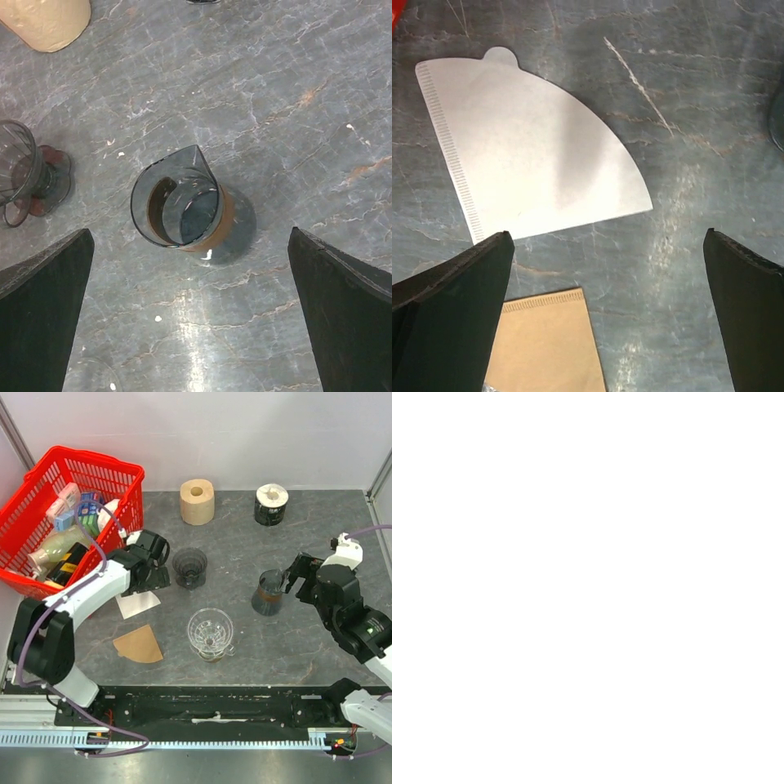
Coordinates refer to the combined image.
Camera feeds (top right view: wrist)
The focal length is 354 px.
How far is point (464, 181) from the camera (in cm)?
21.8
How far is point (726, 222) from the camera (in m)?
0.229
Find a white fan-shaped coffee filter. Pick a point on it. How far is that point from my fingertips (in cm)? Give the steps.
Where the fingertips would meet: at (608, 241), depth ≈ 14.9 cm
White fan-shaped coffee filter: at (530, 155), depth ≈ 21.3 cm
Ahead = object depth - fingertip depth = 21.3 - 14.9 = 6.4 cm
Right of the fingertips ≈ -4.8 cm
Down from the fingertips ≈ -4.4 cm
Straight-line distance = sqrt(ahead^2 + right^2 + down^2) = sqrt(6.4^2 + (-4.8)^2 + (-4.4)^2) = 9.1 cm
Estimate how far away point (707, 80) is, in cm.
20.0
